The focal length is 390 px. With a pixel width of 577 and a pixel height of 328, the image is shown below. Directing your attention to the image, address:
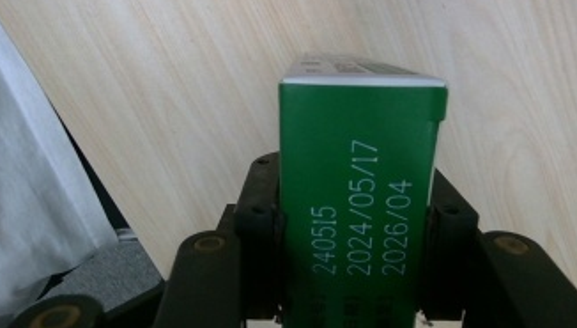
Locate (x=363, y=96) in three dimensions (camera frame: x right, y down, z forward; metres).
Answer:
(0.013, -0.011, 0.065)

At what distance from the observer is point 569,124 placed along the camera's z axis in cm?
24.2

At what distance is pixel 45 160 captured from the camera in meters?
0.293

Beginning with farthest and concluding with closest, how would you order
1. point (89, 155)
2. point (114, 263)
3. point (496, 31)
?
point (114, 263), point (89, 155), point (496, 31)

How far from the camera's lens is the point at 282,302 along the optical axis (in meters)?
0.081

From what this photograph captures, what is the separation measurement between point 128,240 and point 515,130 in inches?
12.76

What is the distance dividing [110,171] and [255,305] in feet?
0.665

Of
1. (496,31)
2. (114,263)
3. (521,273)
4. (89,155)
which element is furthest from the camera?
(114,263)

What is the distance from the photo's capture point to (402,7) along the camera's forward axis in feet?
0.737

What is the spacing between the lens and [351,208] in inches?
2.84

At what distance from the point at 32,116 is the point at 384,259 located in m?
0.296

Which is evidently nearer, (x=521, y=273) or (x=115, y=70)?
(x=521, y=273)

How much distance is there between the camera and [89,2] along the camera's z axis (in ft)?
0.741

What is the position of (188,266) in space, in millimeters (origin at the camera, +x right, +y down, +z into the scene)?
(-17, 18, 67)

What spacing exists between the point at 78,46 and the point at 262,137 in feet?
0.398

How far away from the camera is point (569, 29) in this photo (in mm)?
227

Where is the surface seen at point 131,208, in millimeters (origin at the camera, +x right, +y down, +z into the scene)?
(-103, 29, 258)

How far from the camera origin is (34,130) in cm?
28.6

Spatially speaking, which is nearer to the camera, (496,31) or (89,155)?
(496,31)

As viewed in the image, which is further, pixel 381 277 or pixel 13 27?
pixel 13 27

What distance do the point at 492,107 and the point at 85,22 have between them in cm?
25.4

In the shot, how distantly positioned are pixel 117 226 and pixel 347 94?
31.8 centimetres

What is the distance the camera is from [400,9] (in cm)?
22.5
